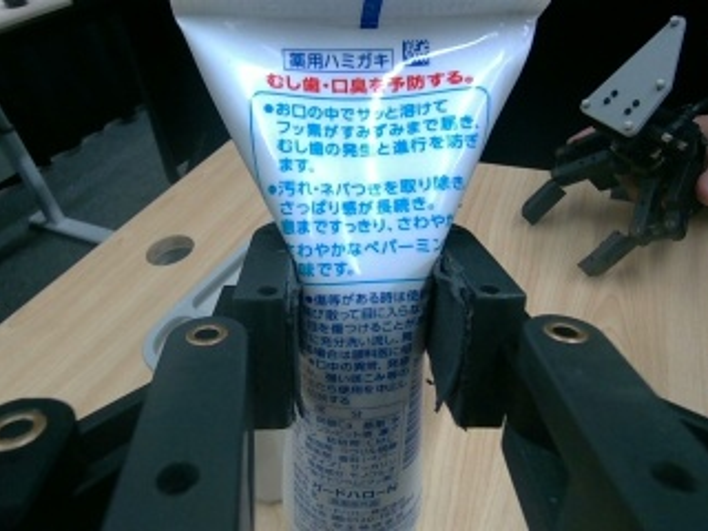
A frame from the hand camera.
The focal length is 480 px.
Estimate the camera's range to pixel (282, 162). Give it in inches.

The depth is 3.5 in.

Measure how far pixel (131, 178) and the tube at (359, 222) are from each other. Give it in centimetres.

~214.3 cm

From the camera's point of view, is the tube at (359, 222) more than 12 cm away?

No

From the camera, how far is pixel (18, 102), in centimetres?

197.1 cm, roughly.

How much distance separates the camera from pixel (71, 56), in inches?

83.6 in or so.

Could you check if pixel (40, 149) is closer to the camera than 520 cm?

Yes

